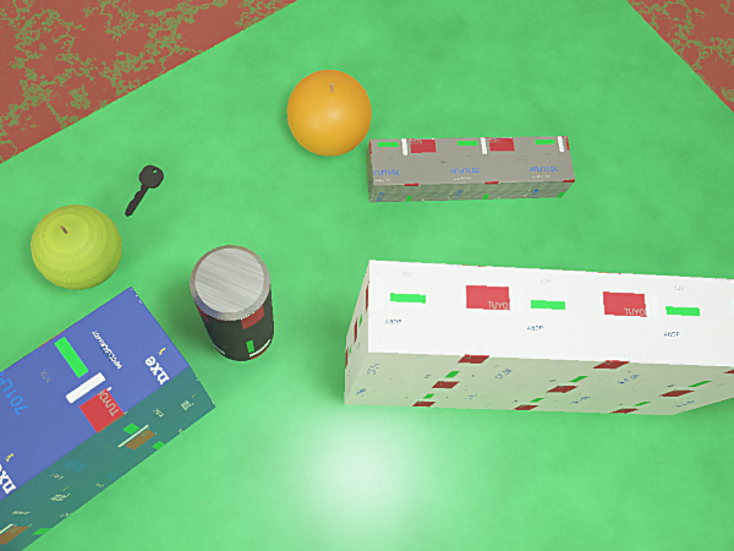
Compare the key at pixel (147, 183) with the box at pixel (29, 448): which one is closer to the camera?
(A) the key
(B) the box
B
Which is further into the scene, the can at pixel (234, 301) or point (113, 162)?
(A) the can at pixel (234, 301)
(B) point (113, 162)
B
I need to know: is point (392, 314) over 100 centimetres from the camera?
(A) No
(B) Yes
A
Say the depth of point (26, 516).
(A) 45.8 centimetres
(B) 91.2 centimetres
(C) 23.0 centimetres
A
